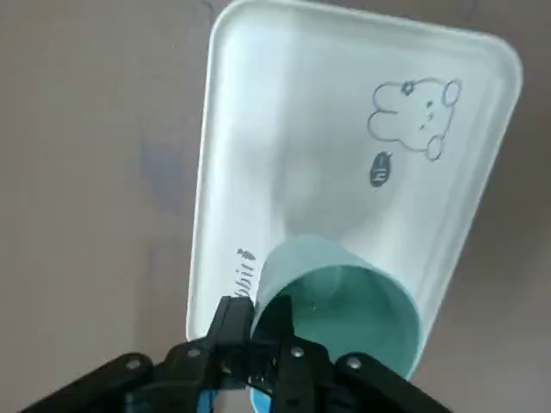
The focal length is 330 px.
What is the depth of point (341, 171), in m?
0.265
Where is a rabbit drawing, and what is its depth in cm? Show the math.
Position in the image: (416, 117)
Edge pixels: (373, 97), (451, 122)
Span in pixels = √((451 − 373)² + (122 − 97)²) = 82 px
Actual span ≈ 6.3 cm
Depth = focal length × actual span / span in pixels = 330 × 6.3 / 82 = 25.4 cm
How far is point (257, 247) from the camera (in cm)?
28.8
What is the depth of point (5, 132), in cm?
25.7
